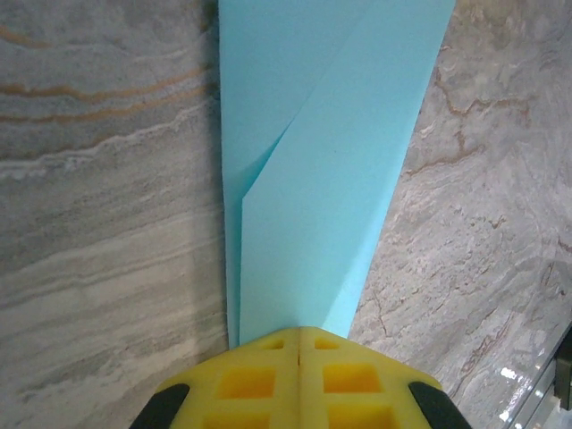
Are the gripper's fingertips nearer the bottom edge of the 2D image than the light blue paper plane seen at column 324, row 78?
yes
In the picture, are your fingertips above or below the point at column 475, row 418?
above
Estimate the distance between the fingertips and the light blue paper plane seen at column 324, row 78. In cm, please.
7
